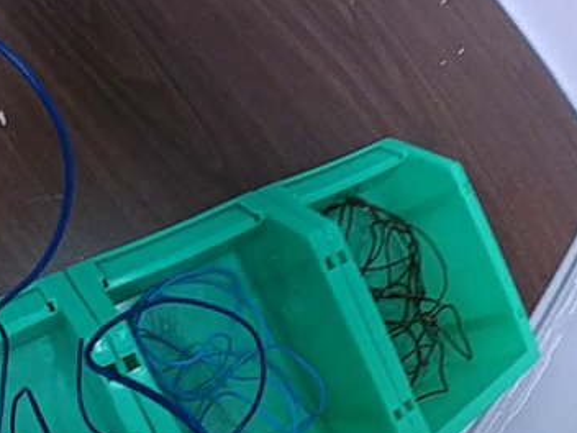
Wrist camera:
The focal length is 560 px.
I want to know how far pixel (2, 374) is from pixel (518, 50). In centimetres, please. 57.7 centimetres
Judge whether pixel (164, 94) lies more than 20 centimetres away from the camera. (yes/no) yes
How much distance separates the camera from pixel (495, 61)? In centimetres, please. 53.7 centimetres
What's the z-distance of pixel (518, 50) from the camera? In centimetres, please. 56.6 centimetres
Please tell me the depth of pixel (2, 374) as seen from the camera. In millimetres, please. 261 millimetres
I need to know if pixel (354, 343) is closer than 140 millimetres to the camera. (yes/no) no
